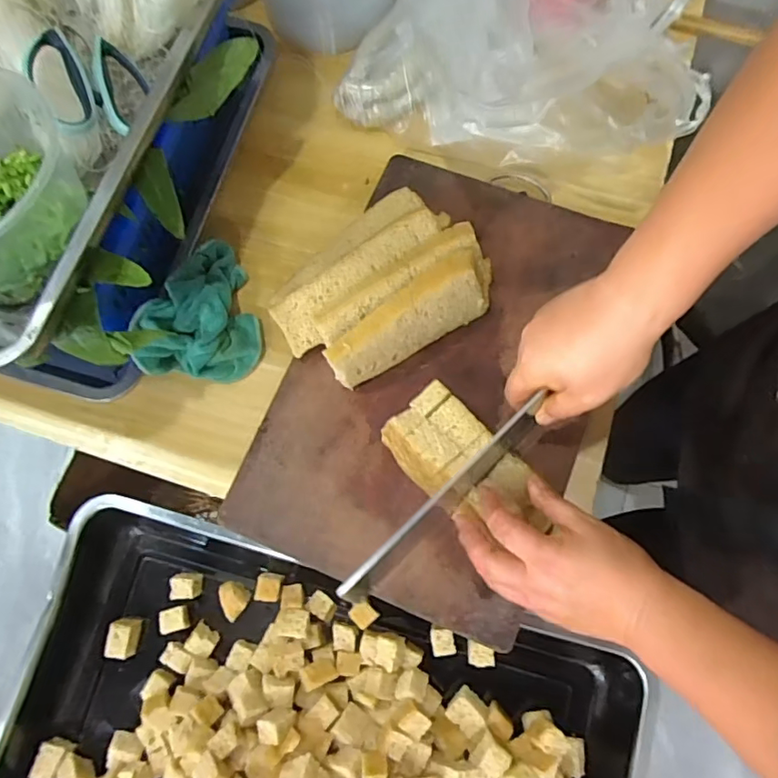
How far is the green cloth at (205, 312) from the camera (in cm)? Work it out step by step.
Endpoints: (211, 240), (211, 382)
True span ≈ 15.2 cm
Apparent span = 382 - 240 = 142 px
Focal length ≈ 550 px
Distance = focal length · true span / apparent span = 550 · 15.2 / 142 = 58.9 cm
